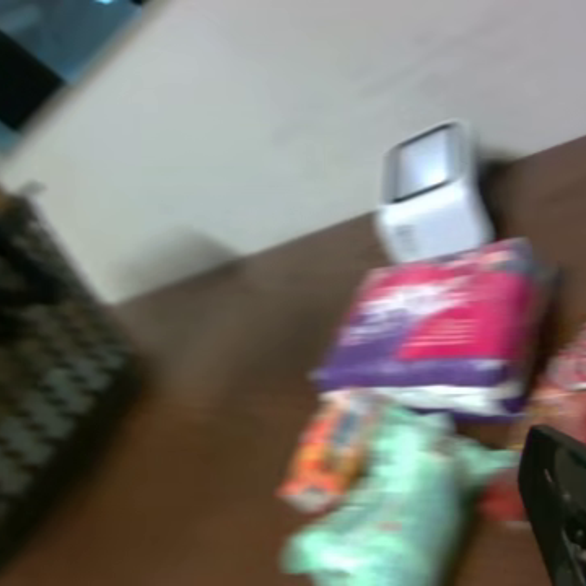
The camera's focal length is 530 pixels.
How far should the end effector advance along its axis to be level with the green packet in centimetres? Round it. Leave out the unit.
11
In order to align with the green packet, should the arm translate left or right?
right
